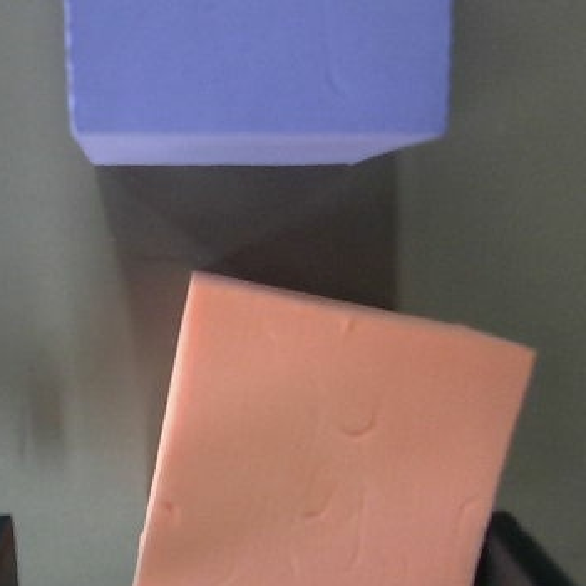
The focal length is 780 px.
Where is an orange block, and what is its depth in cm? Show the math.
Position in the image: (335, 439)
Edge pixels: (160, 452), (485, 521)
Span in pixels = √((485 − 160)² + (521 − 452)²) = 332 px
True span ≈ 5.9 cm
Distance from the camera = focal length × true span / span in pixels = 780 × 5.9 / 332 = 13.9 cm
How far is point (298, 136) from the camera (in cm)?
13.2
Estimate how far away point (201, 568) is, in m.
0.14
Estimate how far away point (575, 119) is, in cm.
19.1
